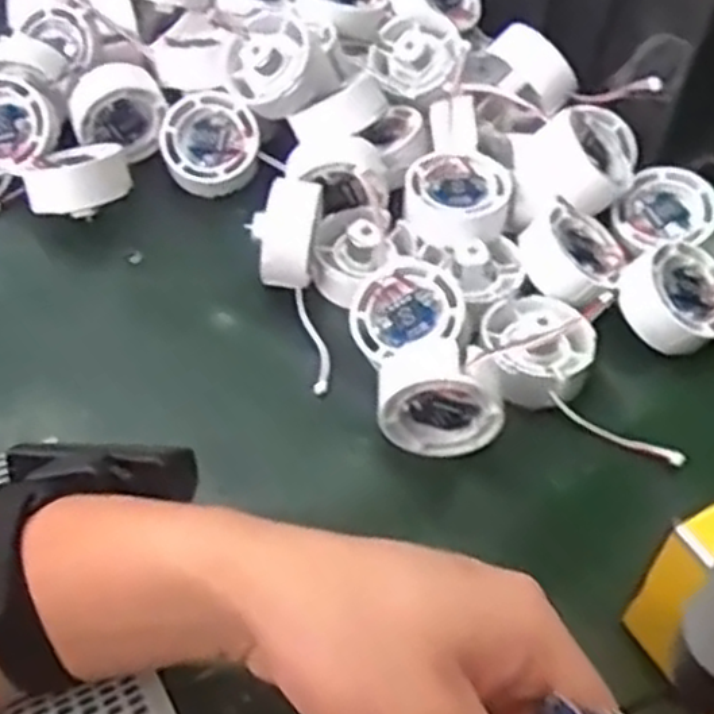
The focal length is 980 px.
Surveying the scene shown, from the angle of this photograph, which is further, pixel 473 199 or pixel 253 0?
pixel 253 0

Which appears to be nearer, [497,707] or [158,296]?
[497,707]

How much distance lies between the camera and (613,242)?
0.531 metres

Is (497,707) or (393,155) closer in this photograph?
(497,707)

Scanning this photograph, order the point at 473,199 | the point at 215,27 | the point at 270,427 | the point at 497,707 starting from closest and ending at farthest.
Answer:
the point at 497,707 < the point at 270,427 < the point at 473,199 < the point at 215,27

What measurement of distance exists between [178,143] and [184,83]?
0.167 ft

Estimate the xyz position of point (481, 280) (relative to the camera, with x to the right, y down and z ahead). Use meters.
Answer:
(0.064, -0.040, 0.509)

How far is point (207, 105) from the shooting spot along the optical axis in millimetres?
558

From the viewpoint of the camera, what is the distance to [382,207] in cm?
52.7

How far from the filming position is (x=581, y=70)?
0.564 metres

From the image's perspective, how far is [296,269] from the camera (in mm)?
496

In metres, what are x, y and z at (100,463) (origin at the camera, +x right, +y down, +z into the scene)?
(-0.097, 0.040, 0.369)

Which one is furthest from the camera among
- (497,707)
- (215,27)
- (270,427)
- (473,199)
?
(215,27)

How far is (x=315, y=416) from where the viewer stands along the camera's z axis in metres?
0.470

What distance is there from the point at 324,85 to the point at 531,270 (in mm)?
159

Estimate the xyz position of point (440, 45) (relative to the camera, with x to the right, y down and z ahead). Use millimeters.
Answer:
(50, -186, 580)

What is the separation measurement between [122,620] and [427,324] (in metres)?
0.216

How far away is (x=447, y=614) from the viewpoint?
0.287 m

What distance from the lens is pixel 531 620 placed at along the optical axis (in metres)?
0.301

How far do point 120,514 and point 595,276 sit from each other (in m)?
0.285

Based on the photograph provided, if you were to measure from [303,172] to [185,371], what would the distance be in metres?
0.130

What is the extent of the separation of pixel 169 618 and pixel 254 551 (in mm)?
37

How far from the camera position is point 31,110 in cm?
53.1
